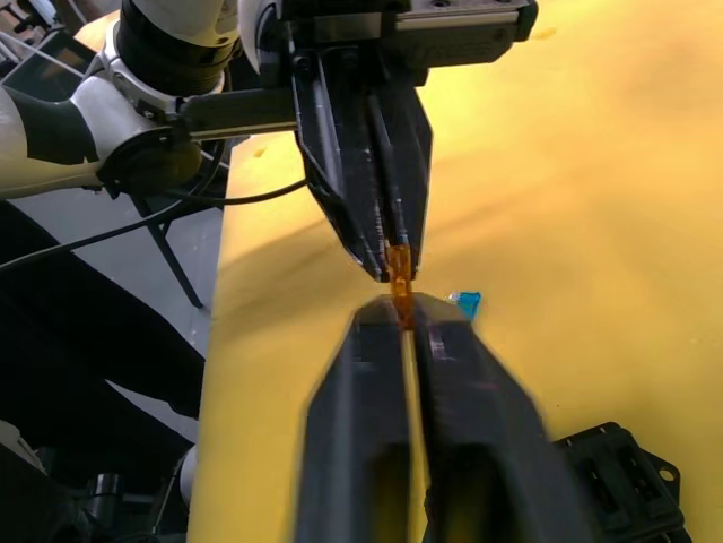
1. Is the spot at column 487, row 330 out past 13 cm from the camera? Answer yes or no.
yes
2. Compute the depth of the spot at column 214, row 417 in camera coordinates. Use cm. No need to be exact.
Around 29 cm.
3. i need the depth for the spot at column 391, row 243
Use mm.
Estimated at 100 mm.
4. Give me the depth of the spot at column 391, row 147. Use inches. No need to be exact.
Approximately 4 in.
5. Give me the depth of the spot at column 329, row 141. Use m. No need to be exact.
It's about 0.11 m away.
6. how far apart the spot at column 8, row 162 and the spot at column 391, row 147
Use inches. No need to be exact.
Around 9 in, point to point.
